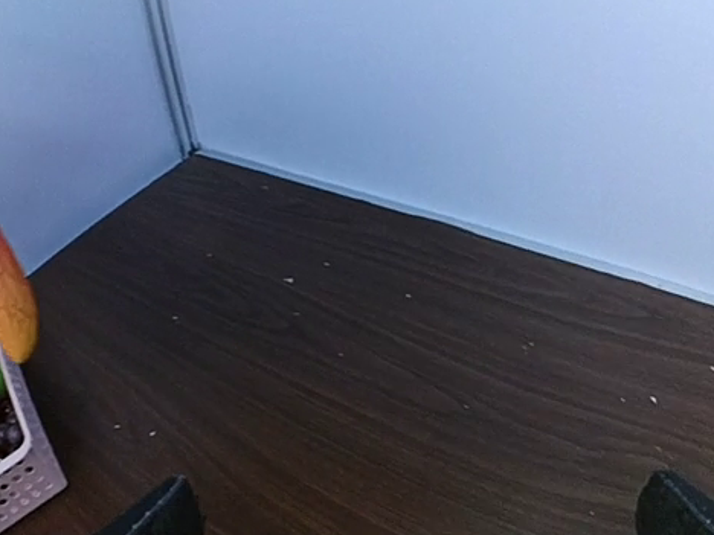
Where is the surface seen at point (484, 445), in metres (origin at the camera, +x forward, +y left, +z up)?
(0.419, -0.107, -0.155)

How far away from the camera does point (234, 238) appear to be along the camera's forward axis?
67.1cm

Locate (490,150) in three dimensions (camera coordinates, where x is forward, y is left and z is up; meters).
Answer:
(0.587, -0.157, 0.139)

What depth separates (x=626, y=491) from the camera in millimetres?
364

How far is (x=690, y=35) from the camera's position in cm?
38.2

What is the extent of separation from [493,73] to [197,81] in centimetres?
51.0

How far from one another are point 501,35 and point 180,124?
60.4cm

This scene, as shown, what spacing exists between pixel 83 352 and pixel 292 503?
312 millimetres

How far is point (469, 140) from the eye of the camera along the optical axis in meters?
0.596

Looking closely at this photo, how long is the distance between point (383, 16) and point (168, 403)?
486mm

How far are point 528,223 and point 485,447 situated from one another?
0.306 m

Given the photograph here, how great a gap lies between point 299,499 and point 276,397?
0.109m

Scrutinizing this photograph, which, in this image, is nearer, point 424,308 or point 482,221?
point 424,308

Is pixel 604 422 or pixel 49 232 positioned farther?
pixel 49 232

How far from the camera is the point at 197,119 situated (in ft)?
2.814

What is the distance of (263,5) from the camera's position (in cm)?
64.1

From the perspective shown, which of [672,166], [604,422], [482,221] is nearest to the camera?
[604,422]

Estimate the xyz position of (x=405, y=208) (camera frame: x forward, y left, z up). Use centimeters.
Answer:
(69.0, -6.4, 8.0)

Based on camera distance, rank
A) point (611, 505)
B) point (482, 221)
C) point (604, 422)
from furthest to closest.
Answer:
point (482, 221) → point (604, 422) → point (611, 505)

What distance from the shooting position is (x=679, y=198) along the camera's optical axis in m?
0.483

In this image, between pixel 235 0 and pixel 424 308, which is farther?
pixel 235 0

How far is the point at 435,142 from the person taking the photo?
0.622m

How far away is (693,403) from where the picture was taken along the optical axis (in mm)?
412
